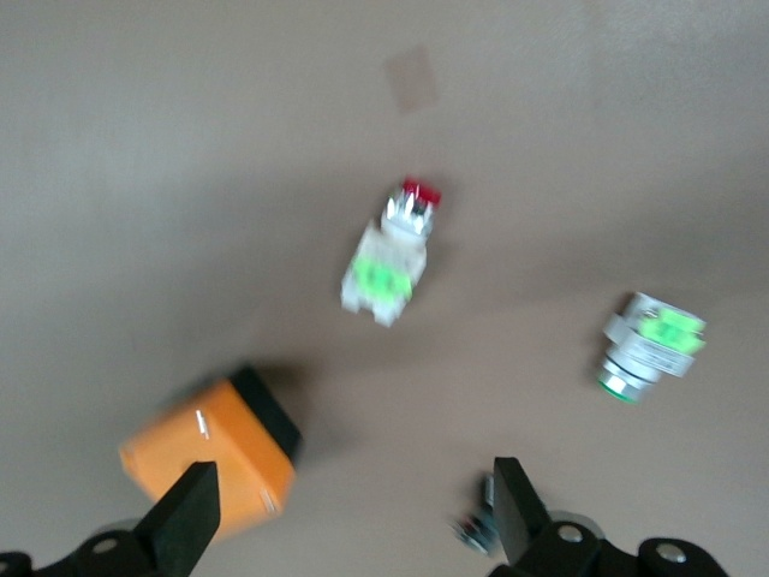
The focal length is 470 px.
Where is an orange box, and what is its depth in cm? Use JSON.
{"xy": [233, 426], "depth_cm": 27.8}
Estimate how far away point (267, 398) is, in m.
0.32
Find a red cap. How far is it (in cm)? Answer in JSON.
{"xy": [412, 186], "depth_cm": 25.6}
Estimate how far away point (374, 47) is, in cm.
24.5
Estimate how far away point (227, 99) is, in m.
0.26
